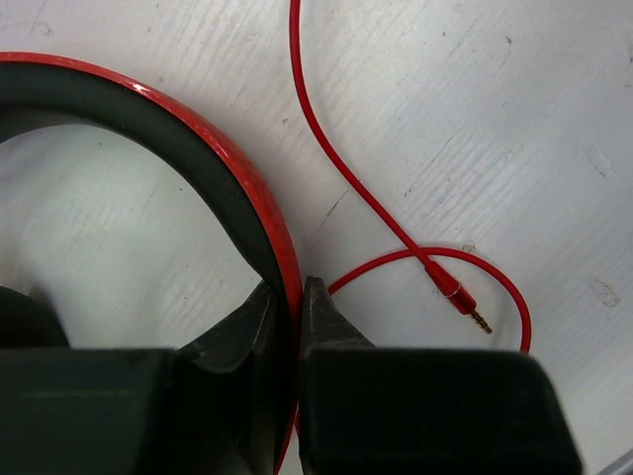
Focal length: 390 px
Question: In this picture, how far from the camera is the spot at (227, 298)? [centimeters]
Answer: 16.5 centimeters

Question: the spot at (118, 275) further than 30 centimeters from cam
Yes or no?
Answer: no

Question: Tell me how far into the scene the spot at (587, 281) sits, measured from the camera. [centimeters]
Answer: 14.0 centimeters

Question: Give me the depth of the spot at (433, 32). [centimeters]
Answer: 12.6 centimeters

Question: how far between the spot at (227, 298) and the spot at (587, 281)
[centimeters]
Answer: 13.8 centimeters

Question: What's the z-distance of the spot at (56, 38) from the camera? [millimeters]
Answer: 146 millimeters

